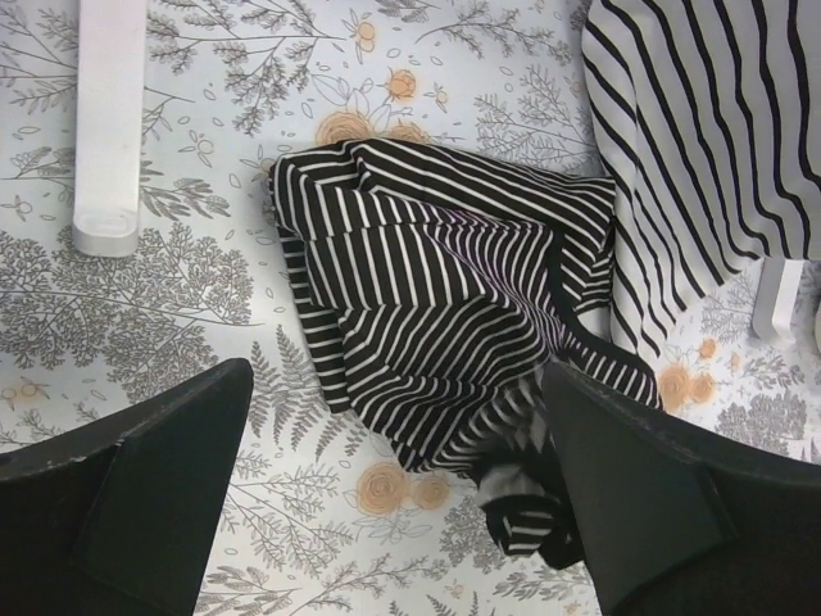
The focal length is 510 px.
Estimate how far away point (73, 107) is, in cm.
26.2
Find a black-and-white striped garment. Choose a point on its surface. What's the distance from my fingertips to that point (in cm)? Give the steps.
Where the fingertips would meet: pixel (395, 373), depth ≈ 14.9 cm
Black-and-white striped garment: pixel (445, 268), depth ≈ 29.3 cm
Ahead = object depth − fingertip depth = 29.3 − 14.9 = 14.4 cm
Right of the fingertips ≈ 2.8 cm
Down from the fingertips ≈ -4.3 cm
Distance = √(ahead² + right² + down²) = √(14.4² + 2.8² + (-4.3)²) = 15.3 cm
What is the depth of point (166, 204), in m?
0.284
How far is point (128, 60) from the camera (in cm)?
25.3
